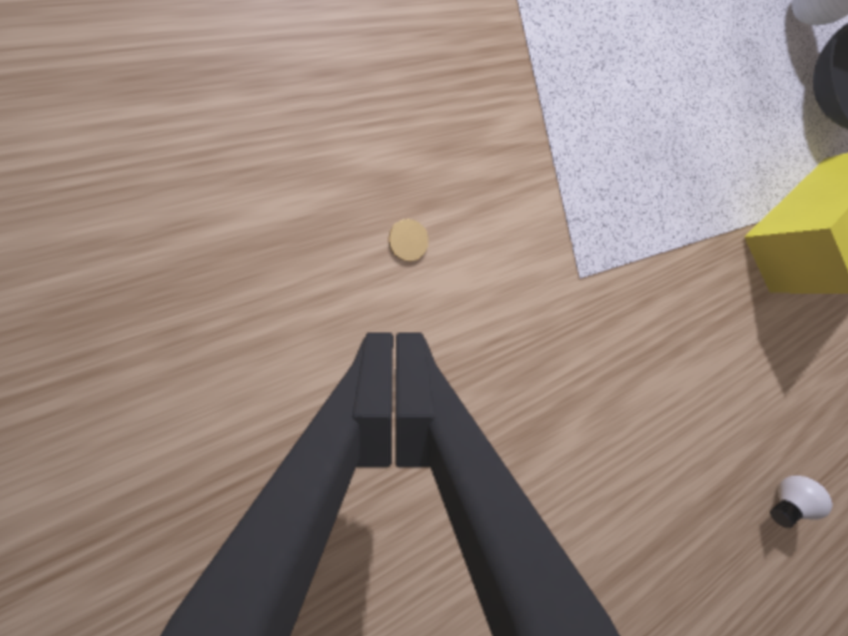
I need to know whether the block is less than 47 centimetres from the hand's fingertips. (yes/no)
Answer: yes
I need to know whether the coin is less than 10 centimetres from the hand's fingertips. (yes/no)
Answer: yes
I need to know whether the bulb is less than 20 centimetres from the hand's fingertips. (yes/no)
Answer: no
